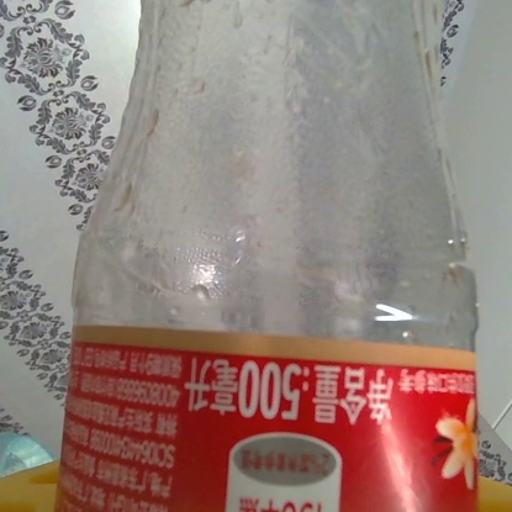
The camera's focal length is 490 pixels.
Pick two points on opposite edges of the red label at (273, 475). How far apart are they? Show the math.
True size ≈ 5.1 cm
Edges: (60, 466), (475, 485)
Size in pixels = √((475 - 60)² + (485 - 466)²) = 415 px
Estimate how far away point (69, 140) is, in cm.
45.1
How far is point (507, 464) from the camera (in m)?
0.784
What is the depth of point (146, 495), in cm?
5.2
